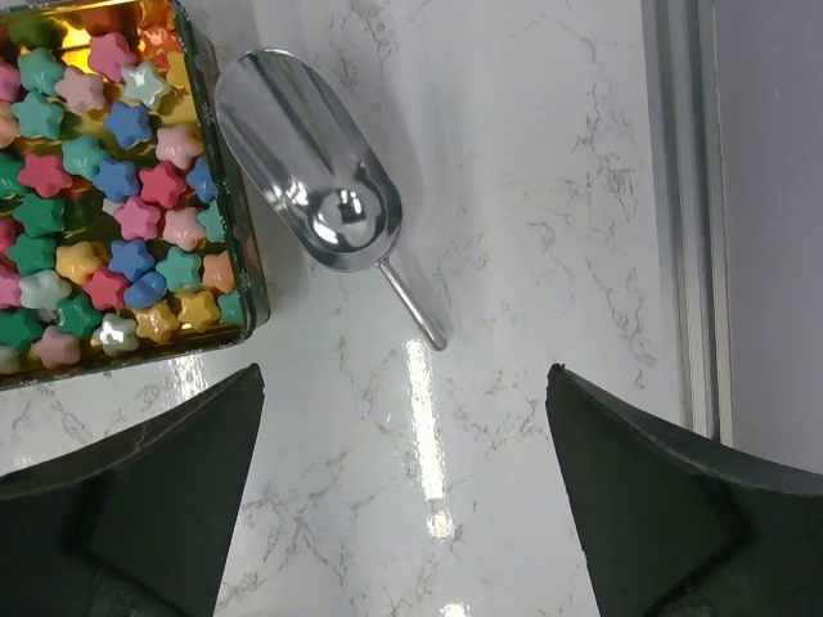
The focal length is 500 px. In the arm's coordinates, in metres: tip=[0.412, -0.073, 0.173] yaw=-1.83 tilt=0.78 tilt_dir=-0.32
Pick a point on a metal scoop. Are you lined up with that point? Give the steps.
Metal scoop: at (292, 135)
Spot straight below the gripper: (390, 322)
Offset right in the picture ≈ -0.046 m
Offset up in the picture ≈ 0.094 m
Picture right, in the arm's axes = (cos(yaw), sin(yaw)) = (cos(-1.83), sin(-1.83)) = (-0.256, -0.967)
Picture up, in the arm's axes = (-sin(yaw), cos(yaw)) = (0.967, -0.256)
Move = offset right × picture right + offset up × picture up = -0.046 × (-0.256, -0.967) + 0.094 × (0.967, -0.256) = (0.103, 0.020) m
Goal = tip + move = (0.412, -0.073) + (0.103, 0.020) = (0.515, -0.053) m
Distance to move = √(0.103² + 0.020²) = 0.105 m
Lined up (within 0.02 m)? 0.105 ≥ 0.02, so no
